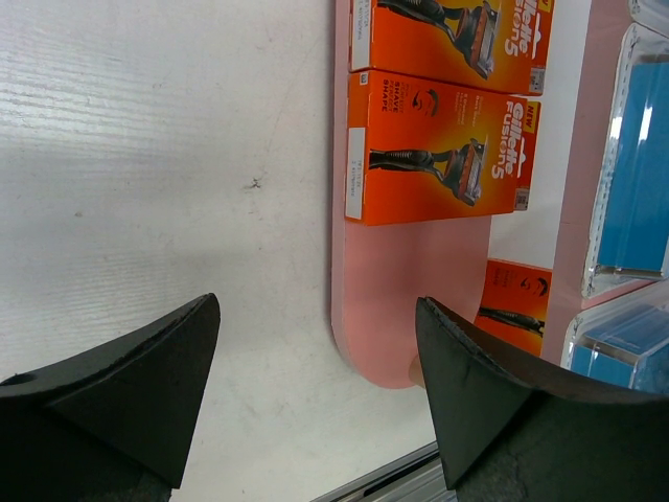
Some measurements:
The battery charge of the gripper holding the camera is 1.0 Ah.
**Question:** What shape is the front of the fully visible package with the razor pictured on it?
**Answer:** Roughly rectangular

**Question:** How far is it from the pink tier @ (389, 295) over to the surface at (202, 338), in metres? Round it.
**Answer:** 0.23

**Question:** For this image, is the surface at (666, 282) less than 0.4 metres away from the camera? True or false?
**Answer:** true

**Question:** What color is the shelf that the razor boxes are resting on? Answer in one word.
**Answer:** Pink

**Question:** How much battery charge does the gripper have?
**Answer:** The gripper has a battery charge of 1.0 Ah.

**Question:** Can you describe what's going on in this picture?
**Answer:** Two dark gripper fingers reach in from the bottom of the view, over a pale, scuffed surface. To the right, orange Gillette Fusion5 razor boxes sit on a pink shelf, with another orange box partly visible beyond it. Clear cases with blue inside are at the right edge.

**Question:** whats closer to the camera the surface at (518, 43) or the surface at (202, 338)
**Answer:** surface at (202, 338)

